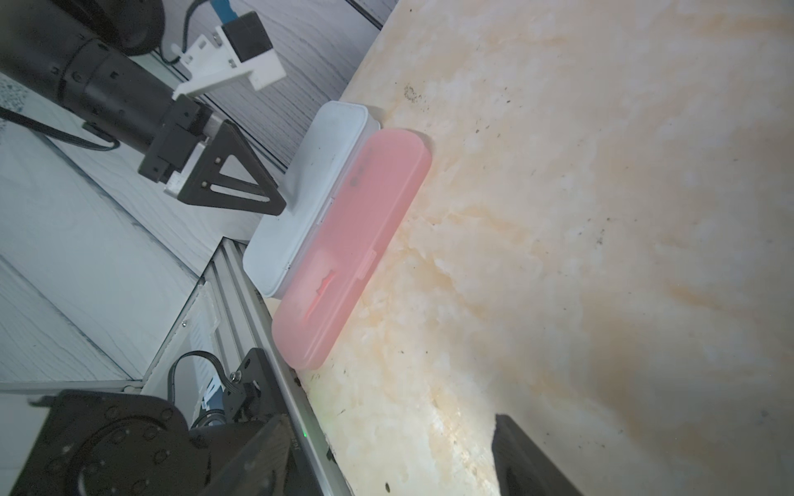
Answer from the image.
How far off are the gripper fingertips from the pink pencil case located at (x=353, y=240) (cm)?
around 15.8cm
